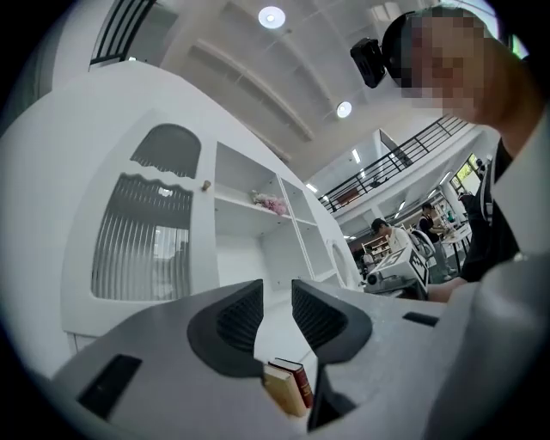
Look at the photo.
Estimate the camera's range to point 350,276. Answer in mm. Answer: Around 1554 mm.
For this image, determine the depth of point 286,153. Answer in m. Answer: Around 5.460 m.
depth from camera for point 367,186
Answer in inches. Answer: Around 160.8 in.
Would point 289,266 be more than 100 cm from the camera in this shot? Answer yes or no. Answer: No.
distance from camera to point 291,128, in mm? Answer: Around 4491 mm.
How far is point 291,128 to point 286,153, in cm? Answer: Around 115.9 cm.
